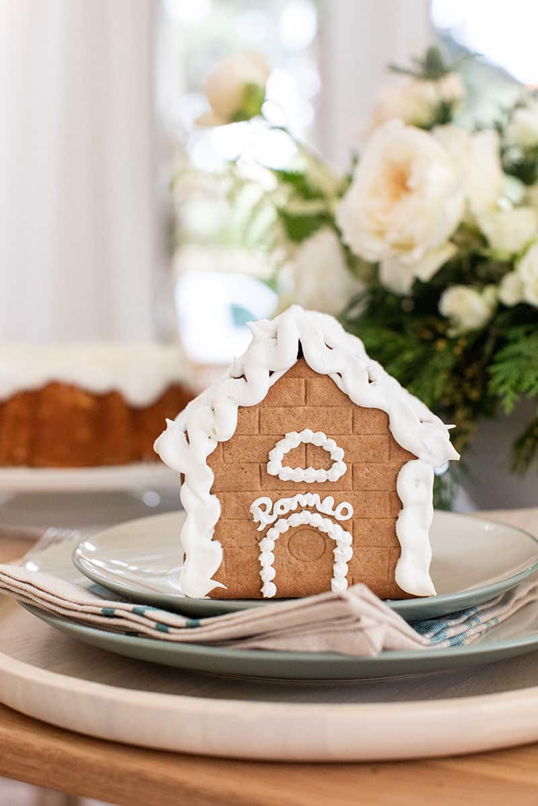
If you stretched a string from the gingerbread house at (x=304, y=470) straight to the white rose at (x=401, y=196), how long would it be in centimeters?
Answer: They're about 30.1cm apart.
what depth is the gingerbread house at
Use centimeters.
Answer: Approximately 59.0cm.
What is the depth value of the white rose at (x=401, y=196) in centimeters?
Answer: Looks like 84.1cm.
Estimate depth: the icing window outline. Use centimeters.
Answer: I'd say 58.9cm.
